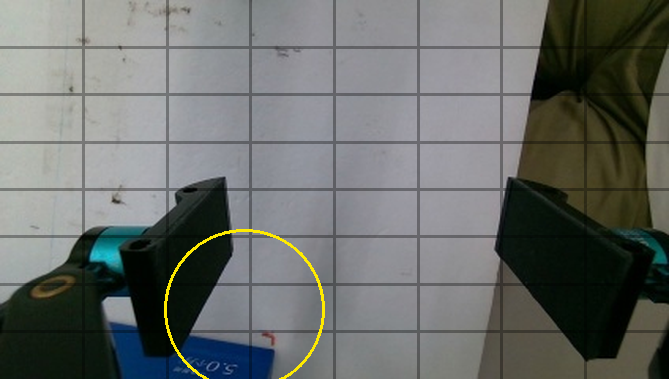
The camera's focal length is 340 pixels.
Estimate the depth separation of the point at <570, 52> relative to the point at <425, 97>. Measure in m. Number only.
0.169

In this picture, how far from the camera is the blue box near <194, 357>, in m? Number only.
0.213

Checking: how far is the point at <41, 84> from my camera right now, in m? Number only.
0.219

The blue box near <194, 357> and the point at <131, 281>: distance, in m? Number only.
0.178

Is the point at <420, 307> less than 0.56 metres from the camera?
yep

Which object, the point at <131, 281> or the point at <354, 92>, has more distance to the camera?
point at <354, 92>

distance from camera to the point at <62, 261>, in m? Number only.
0.229

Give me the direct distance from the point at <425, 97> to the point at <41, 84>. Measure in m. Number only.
0.247

